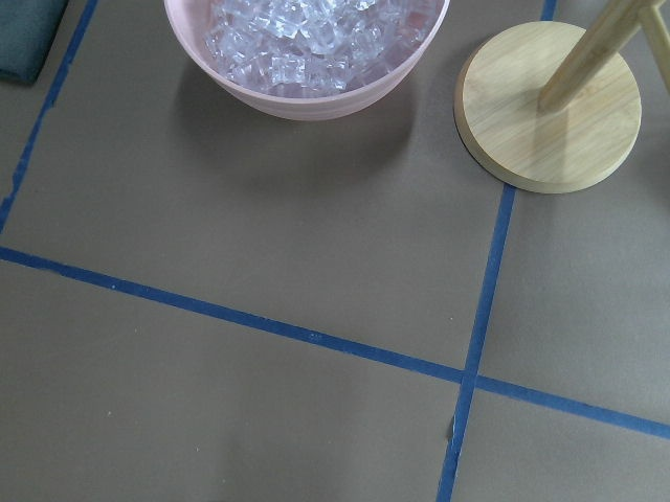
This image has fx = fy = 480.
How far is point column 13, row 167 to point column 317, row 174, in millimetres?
about 257 millimetres
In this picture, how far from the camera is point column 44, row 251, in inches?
about 15.4 inches
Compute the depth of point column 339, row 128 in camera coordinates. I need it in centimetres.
about 40.5 centimetres
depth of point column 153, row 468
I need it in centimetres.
about 35.6 centimetres
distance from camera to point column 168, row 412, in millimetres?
about 363 millimetres
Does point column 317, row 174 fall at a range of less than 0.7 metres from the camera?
yes
